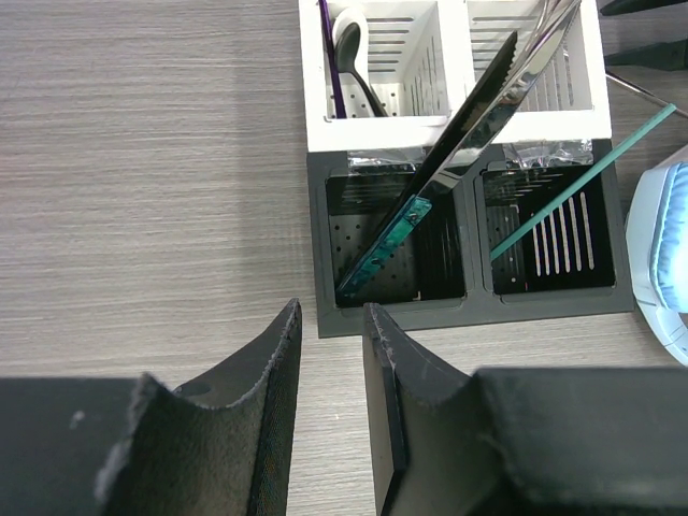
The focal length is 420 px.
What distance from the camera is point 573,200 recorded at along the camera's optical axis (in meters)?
0.284

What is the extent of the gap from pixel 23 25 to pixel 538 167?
1.455 feet

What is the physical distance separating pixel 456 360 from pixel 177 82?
1.143 ft

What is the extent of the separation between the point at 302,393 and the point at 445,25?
11.47 inches

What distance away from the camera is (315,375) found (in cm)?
35.7

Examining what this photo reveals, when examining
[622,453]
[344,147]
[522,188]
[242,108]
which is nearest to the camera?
[622,453]

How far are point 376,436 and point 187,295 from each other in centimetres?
29.1

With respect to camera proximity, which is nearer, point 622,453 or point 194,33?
point 622,453

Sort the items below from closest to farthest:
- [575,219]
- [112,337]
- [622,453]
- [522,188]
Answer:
[622,453]
[575,219]
[522,188]
[112,337]

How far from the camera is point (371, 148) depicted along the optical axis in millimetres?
246

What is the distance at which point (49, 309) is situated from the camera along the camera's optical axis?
0.348 metres

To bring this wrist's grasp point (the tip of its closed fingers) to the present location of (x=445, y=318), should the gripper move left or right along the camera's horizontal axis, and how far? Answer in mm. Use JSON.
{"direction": "right", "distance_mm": 60}

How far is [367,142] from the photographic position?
24.6 centimetres

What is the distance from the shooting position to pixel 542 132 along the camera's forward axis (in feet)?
0.830

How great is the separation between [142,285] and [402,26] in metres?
0.285

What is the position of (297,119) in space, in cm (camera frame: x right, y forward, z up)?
(-4.3, 37.8, 12.6)

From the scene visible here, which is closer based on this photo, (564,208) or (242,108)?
(564,208)

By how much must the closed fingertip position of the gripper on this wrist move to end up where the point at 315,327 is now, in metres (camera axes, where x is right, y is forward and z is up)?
(-0.022, 0.211, -0.039)

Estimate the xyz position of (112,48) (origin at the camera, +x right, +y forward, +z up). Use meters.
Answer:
(-0.208, 0.373, 0.189)

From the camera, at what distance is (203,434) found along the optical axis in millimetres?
46

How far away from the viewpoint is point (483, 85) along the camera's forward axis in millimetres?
202

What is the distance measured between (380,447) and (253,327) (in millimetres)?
276

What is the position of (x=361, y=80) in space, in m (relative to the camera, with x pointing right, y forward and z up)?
(0.012, 0.289, 0.124)

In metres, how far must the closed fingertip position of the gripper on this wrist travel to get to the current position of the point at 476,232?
0.129

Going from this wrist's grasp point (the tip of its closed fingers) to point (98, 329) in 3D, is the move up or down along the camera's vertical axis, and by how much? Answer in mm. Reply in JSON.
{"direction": "down", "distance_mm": 39}

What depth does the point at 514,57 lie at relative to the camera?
19.2cm

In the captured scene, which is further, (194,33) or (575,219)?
(194,33)
